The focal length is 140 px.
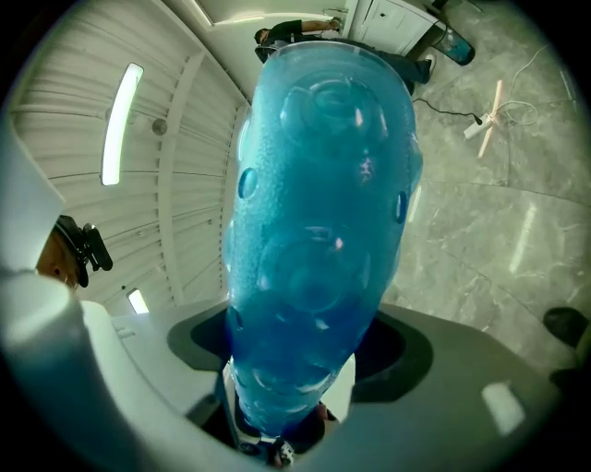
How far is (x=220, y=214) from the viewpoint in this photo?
3.462 m

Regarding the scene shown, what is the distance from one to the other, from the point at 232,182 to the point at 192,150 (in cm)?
143.4

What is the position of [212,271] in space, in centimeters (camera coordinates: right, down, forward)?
(-230.3, 112.1, 353.6)

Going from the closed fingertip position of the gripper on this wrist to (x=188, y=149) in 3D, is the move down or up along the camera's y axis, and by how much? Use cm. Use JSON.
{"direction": "up", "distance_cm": 150.0}

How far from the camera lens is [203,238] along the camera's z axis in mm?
2948

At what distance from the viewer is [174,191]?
184.3 centimetres

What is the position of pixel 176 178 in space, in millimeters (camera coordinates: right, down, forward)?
(-1960, -900, 1830)

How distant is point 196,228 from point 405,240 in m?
3.443

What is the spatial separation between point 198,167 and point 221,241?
2200 millimetres

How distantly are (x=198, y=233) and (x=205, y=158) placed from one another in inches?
63.91

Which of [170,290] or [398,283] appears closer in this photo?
[398,283]

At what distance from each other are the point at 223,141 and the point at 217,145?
10.63 inches

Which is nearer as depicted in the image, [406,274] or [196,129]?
[406,274]

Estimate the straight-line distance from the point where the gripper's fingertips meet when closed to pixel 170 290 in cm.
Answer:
303.4

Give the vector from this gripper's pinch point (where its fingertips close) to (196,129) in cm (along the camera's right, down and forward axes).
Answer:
(-175.0, -189.9, 173.7)

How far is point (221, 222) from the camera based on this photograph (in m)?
3.589

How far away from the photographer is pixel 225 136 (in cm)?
273.8

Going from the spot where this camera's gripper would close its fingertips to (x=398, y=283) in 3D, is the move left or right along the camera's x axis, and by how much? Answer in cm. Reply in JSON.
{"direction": "right", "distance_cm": 79.7}

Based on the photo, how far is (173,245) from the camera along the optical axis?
1881 mm

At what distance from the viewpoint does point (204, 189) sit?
103.41 inches

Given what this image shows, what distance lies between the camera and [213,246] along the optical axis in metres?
3.428

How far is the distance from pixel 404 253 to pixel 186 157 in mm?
3232

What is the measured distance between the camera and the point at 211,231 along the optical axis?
3248 millimetres

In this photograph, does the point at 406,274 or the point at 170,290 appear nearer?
the point at 406,274

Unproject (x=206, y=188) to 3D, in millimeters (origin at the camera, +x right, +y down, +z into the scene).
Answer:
(-1919, -955, 2676)
